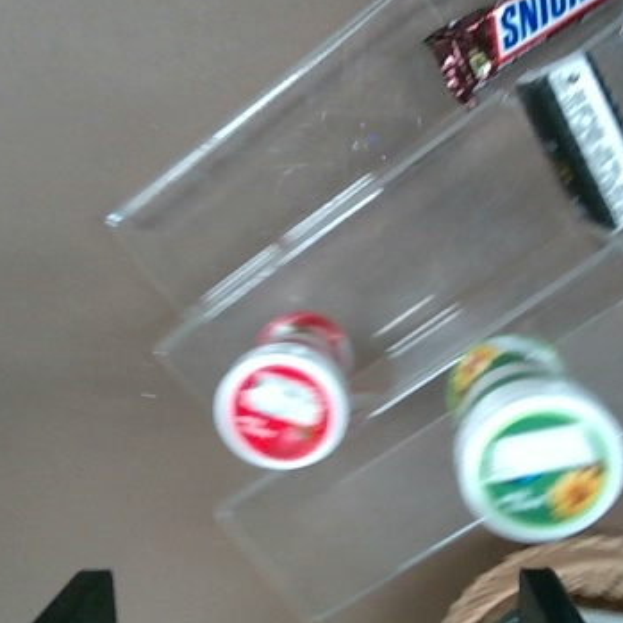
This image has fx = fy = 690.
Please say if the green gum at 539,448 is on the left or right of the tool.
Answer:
right
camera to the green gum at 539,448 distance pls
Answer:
about 22.8 centimeters
